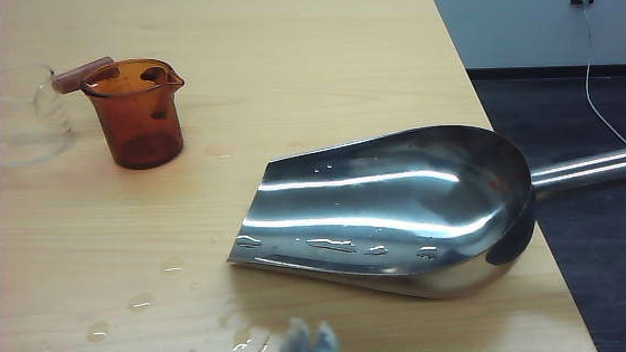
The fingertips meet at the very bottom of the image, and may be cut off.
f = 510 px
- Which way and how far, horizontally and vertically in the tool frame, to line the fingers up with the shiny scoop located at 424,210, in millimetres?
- Move the gripper 42 millimetres to the right and 102 millimetres down.
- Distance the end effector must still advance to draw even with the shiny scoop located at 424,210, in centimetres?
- 16.6 centimetres.
